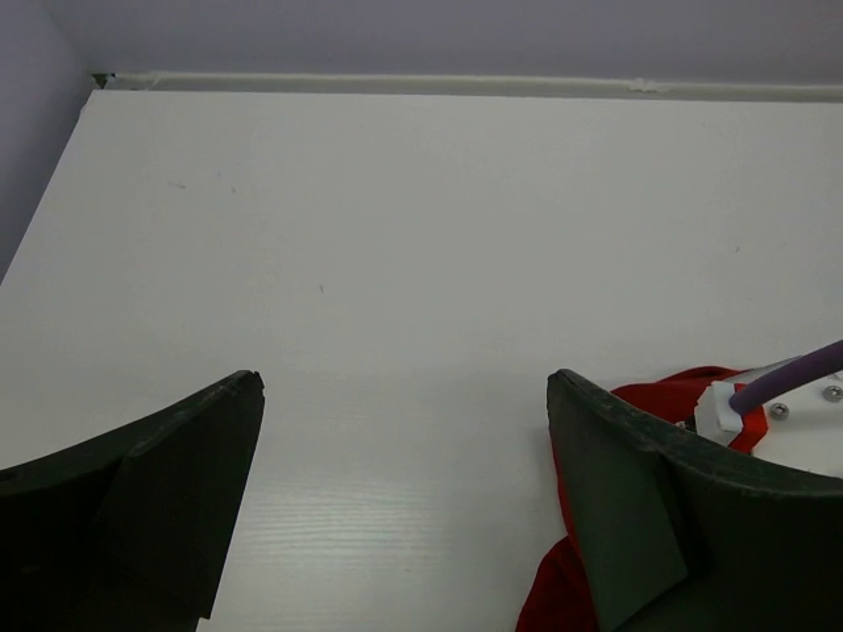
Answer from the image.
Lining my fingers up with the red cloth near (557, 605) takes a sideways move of 8.8 cm to the right.
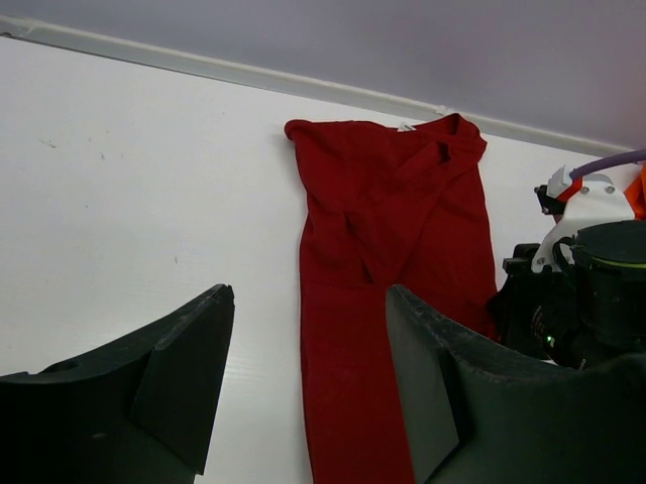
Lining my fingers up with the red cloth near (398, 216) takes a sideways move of 9.0 cm to the right.
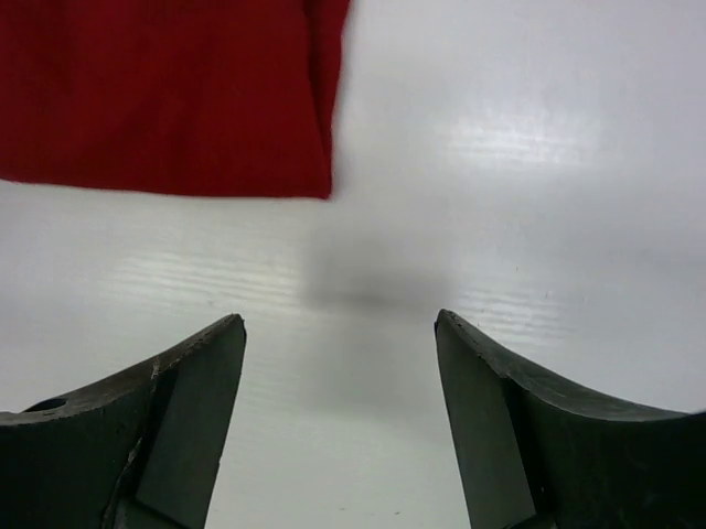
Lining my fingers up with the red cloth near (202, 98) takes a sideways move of 6.0 cm to the left.
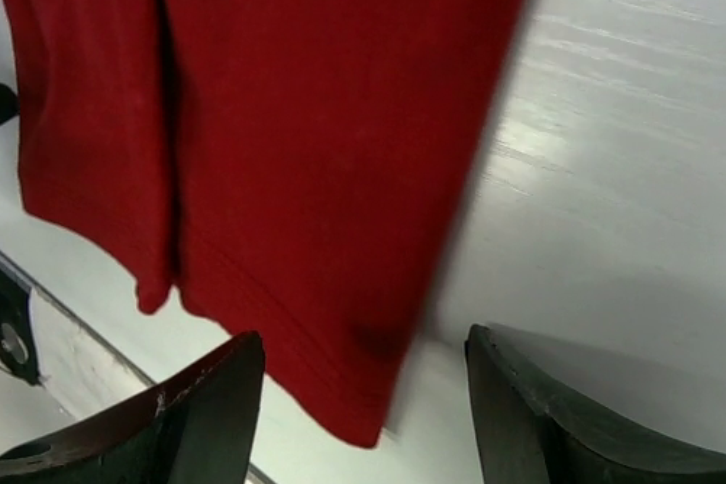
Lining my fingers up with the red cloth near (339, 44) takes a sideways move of 0.6 cm to the left.
